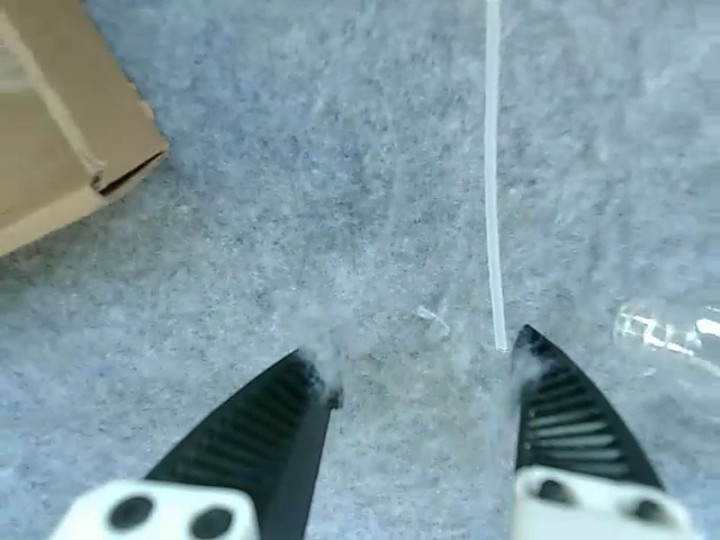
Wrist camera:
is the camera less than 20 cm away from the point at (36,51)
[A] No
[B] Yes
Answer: B
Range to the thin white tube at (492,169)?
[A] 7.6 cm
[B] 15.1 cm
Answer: B
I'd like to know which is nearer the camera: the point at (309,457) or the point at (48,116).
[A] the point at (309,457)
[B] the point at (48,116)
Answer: A
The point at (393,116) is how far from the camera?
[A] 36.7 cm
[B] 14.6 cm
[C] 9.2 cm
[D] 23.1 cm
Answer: B
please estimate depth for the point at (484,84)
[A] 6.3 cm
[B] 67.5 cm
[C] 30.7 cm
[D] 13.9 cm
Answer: D
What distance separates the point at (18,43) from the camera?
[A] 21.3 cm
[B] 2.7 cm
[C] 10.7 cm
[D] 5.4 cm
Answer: C
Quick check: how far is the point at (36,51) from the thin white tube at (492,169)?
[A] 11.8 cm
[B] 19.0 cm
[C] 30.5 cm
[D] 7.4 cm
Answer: A
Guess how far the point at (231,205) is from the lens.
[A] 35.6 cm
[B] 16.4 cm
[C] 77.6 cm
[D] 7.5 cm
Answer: B
